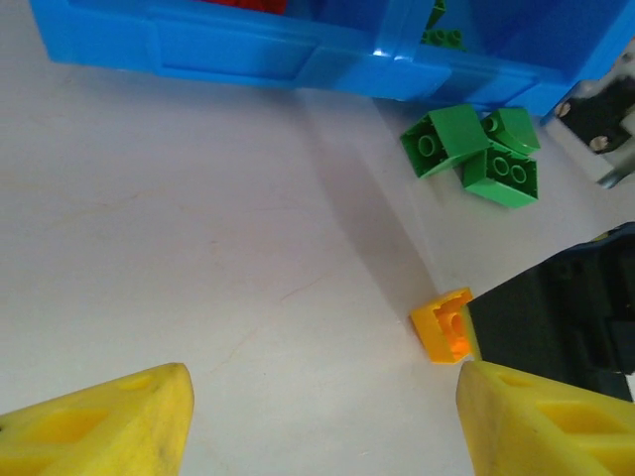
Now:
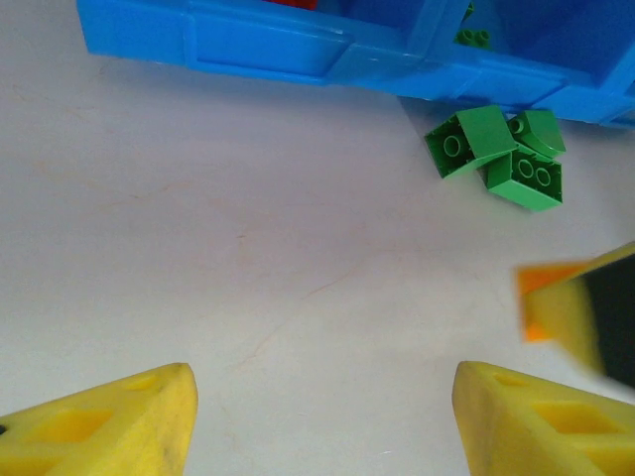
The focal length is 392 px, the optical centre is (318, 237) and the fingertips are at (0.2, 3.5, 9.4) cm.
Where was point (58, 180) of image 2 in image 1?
[23, 190]
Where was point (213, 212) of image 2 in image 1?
[184, 219]
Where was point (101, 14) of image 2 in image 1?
[57, 22]
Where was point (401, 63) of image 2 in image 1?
[370, 65]
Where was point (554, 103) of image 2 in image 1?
[527, 101]
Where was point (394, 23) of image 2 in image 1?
[362, 25]
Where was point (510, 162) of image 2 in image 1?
[485, 160]
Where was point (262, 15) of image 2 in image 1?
[226, 20]
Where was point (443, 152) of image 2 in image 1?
[418, 152]
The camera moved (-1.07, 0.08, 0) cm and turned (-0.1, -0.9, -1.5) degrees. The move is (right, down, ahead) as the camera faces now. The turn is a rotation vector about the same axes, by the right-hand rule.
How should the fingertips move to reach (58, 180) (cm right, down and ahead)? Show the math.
In image 1: (23, 190)
Lens distortion: small
With the camera's turn undone = (23, 190) rotated by (0.1, 0.9, 1.5) degrees = (34, 182)
Parallax in x = 34 - 58 = -24 px
Pixels from centre = 34 - 318 = -284 px
Depth = (focal length * move right - pixels from centre * move ahead) / parallax = (392 * (-1.07) - (-284) * 0) / (-24) = (-419.44 - 0) / (-24) = -419.44 / (-24) = 17.5 cm
Right of the camera: about -11.8 cm
Down from the camera: about -2.6 cm
From the fingertips = (right, down, depth) - fingertips = (-11.8, -2.6, 17.5) - (0.2, 3.5, 9.4) = (-12.0, -6.1, 8.1) cm
Between the fingers? no
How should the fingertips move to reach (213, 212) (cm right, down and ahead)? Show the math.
In image 1: (184, 219)
Lens distortion: small
With the camera's turn undone = (184, 219) rotated by (0.1, 0.9, 1.5) degrees = (191, 215)
Parallax in x = 191 - 213 = -22 px
Pixels from centre = 191 - 318 = -127 px
Depth = (focal length * move right - pixels from centre * move ahead) / parallax = (392 * (-1.07) - (-127) * 0) / (-22) = (-419.44 - 0) / (-22) = -419.44 / (-22) = 19.1 cm
Right of the camera = (x - centre x) * depth / focal length = (213 - 318) * 19.1 / 392 = -5.1 cm
Down from the camera = (y - centre y) * depth / focal length = (212 - 237) * 19.1 / 392 = -1.2 cm
From the fingertips = (right, down, depth) - fingertips = (-5.1, -1.2, 19.1) - (0.2, 3.5, 9.4) = (-5.3, -4.7, 9.7) cm
Between the fingers? no
